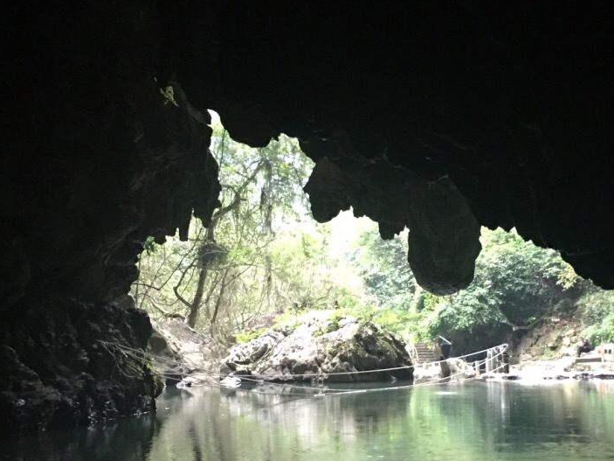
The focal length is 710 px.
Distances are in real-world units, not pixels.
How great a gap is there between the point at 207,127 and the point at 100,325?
175 inches

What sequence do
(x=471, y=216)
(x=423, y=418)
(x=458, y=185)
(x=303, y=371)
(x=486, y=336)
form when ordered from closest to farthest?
1. (x=458, y=185)
2. (x=423, y=418)
3. (x=471, y=216)
4. (x=303, y=371)
5. (x=486, y=336)

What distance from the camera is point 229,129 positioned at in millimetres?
12816

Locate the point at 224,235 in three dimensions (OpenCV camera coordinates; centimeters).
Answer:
(-268, 20, 2423)

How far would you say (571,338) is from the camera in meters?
32.0

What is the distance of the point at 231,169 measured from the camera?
23496 mm

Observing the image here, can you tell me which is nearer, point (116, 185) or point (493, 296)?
point (116, 185)

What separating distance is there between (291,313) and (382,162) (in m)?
20.1

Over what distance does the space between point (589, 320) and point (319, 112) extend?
85.3ft

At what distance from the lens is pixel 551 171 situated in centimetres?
881

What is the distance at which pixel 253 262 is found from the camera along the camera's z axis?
26.5 metres

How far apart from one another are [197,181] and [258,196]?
7776 mm

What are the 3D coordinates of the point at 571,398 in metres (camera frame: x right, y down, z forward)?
(5.89, 3.73, 15.18)

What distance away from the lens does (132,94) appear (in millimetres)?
11693

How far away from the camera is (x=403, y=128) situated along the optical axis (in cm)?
951

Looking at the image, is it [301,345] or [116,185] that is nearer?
[116,185]

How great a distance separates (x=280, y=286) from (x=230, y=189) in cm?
898

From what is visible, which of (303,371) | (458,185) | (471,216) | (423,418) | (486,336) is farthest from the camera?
(486,336)

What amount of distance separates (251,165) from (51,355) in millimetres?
12031

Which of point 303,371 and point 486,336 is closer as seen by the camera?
point 303,371

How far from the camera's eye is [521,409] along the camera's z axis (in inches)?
512

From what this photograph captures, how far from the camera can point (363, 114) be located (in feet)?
31.6

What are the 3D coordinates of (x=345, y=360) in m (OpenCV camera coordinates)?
(1.23, 4.19, 22.81)
